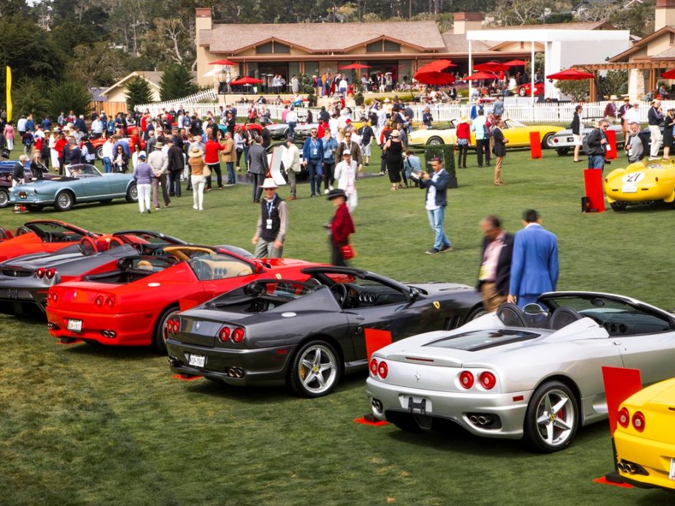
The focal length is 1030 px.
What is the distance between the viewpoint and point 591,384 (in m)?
8.67

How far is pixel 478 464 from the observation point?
27.4ft

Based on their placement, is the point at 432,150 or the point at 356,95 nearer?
the point at 432,150

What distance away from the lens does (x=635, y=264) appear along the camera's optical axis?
1691 cm

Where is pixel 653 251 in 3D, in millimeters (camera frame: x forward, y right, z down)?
(17933, 5466, -26)

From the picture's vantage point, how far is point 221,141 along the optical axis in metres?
39.8

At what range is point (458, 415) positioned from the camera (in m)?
8.28

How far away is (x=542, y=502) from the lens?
7344mm

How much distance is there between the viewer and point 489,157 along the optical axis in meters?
33.3

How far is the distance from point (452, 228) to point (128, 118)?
36.4 m

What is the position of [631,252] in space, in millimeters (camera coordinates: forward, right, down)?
(17991, 5100, -13)

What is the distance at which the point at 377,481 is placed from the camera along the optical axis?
800cm

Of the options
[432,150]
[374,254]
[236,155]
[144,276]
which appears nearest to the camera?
[144,276]

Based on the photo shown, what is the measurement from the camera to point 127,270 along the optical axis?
13.3m

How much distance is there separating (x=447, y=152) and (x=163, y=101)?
153 feet

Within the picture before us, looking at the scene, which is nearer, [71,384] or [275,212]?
[71,384]

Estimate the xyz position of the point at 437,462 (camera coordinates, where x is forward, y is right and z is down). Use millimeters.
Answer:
(8415, 813, 1704)

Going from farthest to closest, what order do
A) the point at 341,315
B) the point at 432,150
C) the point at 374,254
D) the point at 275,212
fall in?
the point at 432,150 > the point at 374,254 > the point at 275,212 > the point at 341,315

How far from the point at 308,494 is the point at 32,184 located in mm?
23086

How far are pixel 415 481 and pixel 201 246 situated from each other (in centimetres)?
744

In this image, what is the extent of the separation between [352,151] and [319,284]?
17750mm

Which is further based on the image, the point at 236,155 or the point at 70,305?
the point at 236,155

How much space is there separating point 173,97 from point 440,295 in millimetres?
65603
